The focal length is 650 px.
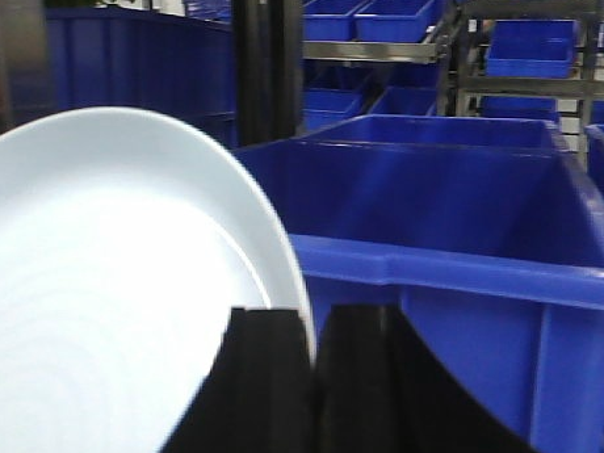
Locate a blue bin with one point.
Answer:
[469,260]

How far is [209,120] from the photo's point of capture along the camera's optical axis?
3.351 feet

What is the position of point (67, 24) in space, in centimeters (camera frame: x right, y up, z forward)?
(-31.6, 27.3, 86.4)

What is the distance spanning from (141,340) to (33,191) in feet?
0.185

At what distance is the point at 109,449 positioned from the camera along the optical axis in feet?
0.640

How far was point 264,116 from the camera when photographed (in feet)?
3.200

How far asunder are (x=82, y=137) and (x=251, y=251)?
2.84 inches

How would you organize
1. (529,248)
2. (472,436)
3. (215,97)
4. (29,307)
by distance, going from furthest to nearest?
(215,97) > (529,248) > (29,307) > (472,436)

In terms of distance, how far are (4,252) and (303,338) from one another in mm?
122

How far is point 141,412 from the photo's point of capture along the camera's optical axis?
188mm

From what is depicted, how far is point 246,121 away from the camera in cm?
98.3

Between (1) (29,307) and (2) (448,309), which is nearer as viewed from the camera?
(1) (29,307)

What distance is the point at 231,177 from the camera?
19.3cm

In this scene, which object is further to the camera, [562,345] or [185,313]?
[562,345]

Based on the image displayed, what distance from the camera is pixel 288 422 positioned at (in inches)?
3.42

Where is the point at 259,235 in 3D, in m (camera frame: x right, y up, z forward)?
(-0.012, -0.003, 0.189)

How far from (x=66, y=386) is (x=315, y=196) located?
2.130ft

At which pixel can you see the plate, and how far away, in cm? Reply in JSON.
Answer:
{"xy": [75, 313], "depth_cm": 18.3}

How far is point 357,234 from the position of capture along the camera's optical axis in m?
0.822
